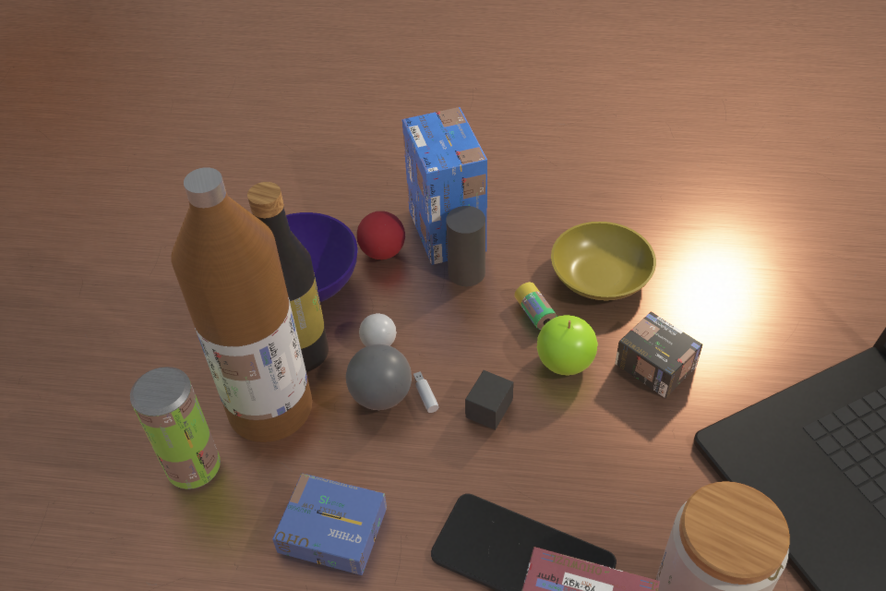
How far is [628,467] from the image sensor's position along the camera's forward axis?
90.7cm

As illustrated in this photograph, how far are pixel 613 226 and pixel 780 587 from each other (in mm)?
440

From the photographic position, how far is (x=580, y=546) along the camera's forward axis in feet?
2.77

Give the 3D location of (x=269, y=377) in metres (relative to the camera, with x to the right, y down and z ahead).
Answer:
(-0.161, 0.076, 0.865)

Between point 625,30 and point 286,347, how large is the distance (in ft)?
2.67

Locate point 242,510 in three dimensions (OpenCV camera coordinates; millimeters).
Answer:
(-191, 204, 889)

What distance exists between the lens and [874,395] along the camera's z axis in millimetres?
938

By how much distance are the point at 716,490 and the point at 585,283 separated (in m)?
0.38

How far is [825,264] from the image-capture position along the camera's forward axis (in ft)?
3.52

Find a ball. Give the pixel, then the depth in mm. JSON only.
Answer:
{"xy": [380, 235], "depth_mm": 1060}

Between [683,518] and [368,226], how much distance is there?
506mm

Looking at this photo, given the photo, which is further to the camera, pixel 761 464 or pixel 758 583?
pixel 761 464

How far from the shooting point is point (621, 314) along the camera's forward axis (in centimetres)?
103.5

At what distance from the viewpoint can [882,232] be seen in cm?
110.6

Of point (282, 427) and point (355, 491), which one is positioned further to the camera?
point (282, 427)

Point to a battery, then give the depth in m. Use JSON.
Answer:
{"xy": [534, 305], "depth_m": 1.015}

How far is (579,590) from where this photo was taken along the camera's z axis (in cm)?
66.1

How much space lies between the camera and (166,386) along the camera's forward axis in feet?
2.70

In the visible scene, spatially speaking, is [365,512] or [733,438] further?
[733,438]
